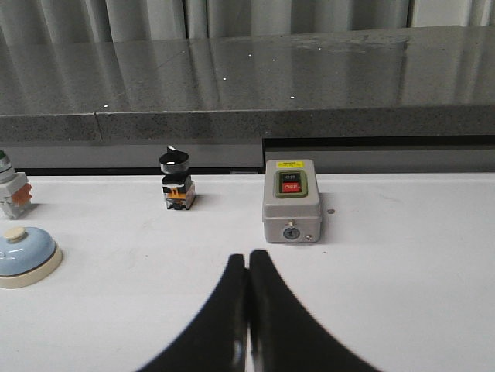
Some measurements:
Operator: How much jaw opening does the switch box require? A rough figure will do.
Robot: 2 inches.
Operator: distance camera the bell
A rough figure will do.
Robot: 14 inches.
Operator: depth from camera for the switch box
A rough figure will do.
Robot: 15 inches.
